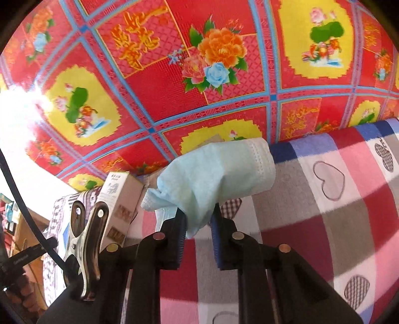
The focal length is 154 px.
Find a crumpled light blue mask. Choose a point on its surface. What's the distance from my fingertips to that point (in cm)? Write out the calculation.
Where the fingertips would meet: at (201, 209), depth ≈ 12.9 cm
Crumpled light blue mask: at (214, 174), depth ≈ 11.0 cm
Ahead = object depth - fingertip depth = 11.0 - 12.9 = -1.9 cm
Right of the fingertips ≈ 1.0 cm
Down from the fingertips ≈ -3.1 cm
Distance = √(ahead² + right² + down²) = √((-1.9)² + 1.0² + (-3.1)²) = 3.8 cm
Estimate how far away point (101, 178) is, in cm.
27.7
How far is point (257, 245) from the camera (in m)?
0.067
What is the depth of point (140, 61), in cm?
11.8
